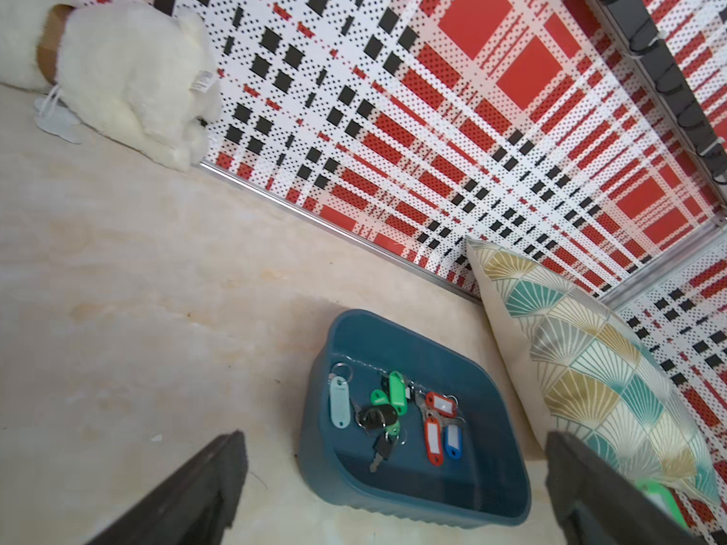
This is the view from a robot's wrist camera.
> What's the straight distance from pixel (407, 234) over to pixel (253, 51), in centimetres? Roughly is fine.
about 37 centimetres
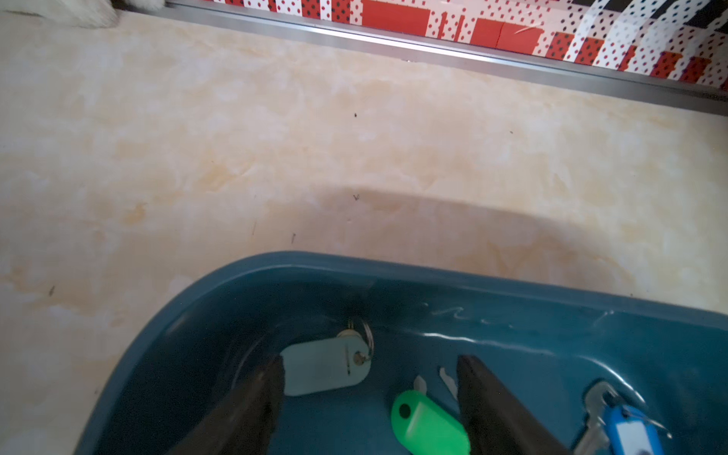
> What's the straight distance from pixel (641, 412) over to pixel (332, 108), in centimetres? Roughly is fine.
about 25 centimetres
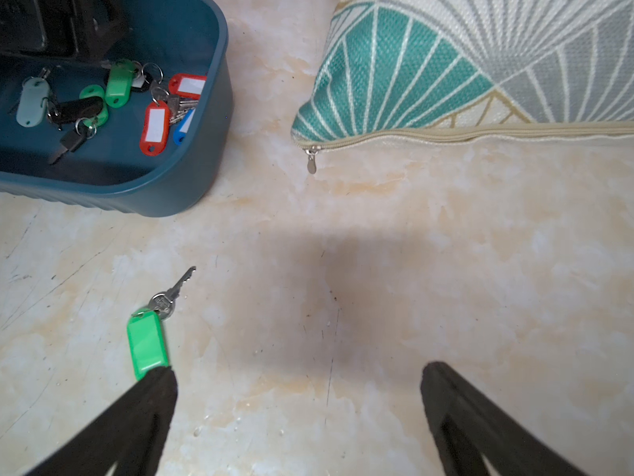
> What's the straight distance from pixel (484, 268) over to pixel (44, 85), in centimetres? Roughly is fine.
about 42 centimetres
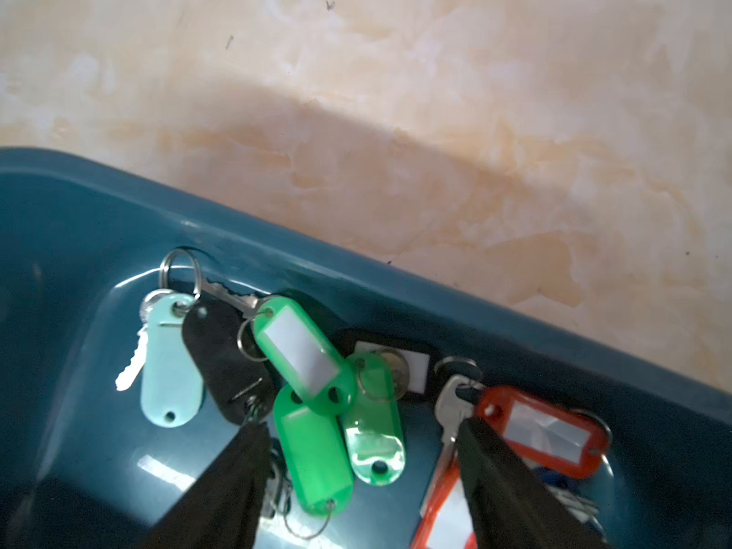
> What's the straight distance from pixel (563, 47) over to pixel (623, 313), in centimetres? Roughly is fine.
about 11 centimetres
